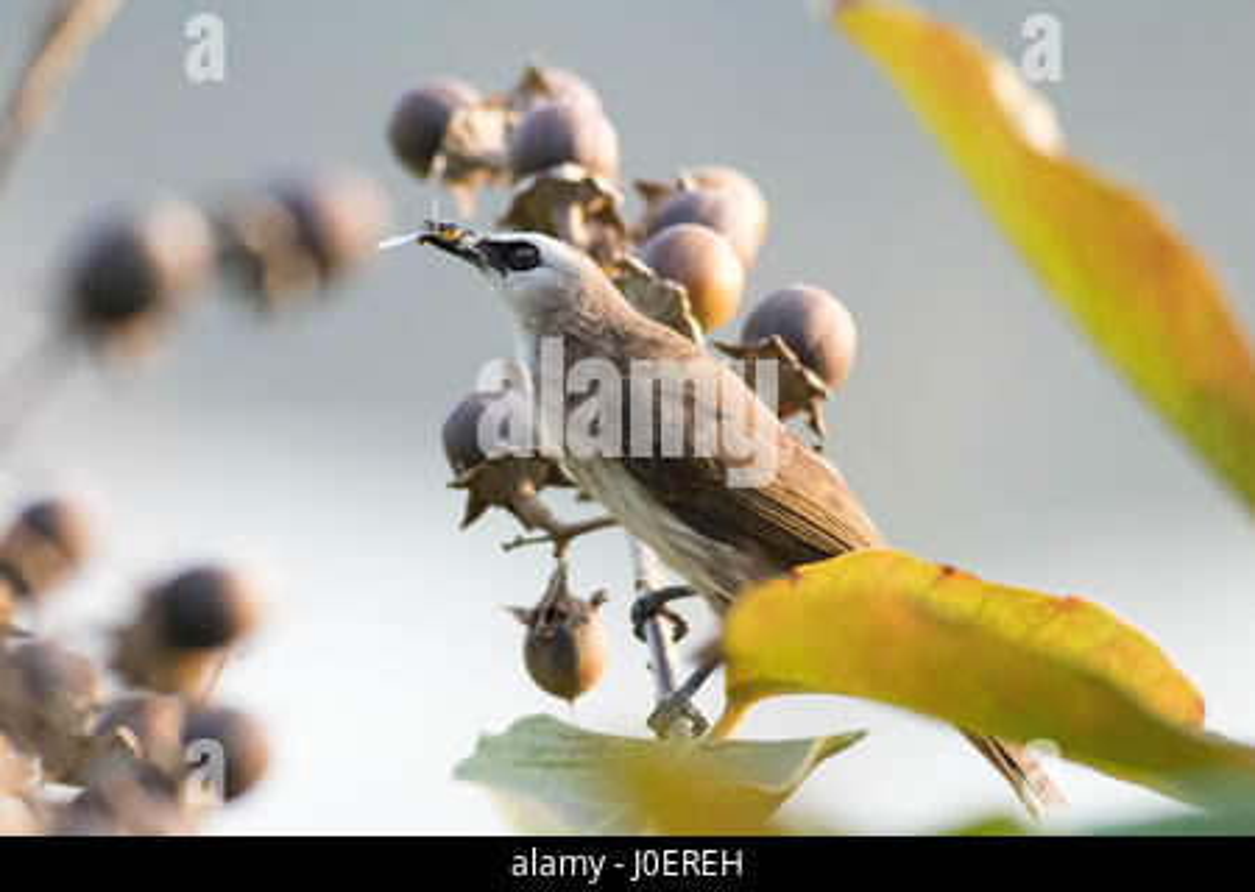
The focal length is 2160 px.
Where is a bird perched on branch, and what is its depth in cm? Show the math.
Pixel: (676, 439)
Edge pixels: (425, 227), (1055, 801)
Size in the image = sqrt((1055 - 425)^2 + (801 - 227)^2) = 852 px
True size ≈ 22.5 cm
Depth = focal length * true size / size in the image = 2160 * 22.5 / 852 = 57.0 cm
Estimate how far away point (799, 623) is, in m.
0.284
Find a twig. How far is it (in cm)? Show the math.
Pixel: (656, 631)
Edge pixels: (634, 536), (676, 734)
Size in the image = sqrt((676 - 634)^2 + (734 - 536)^2) = 202 px
True size ≈ 4.5 cm
Depth = focal length * true size / size in the image = 2160 * 4.5 / 202 = 48.1 cm
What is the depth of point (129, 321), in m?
0.268
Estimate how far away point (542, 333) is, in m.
0.594
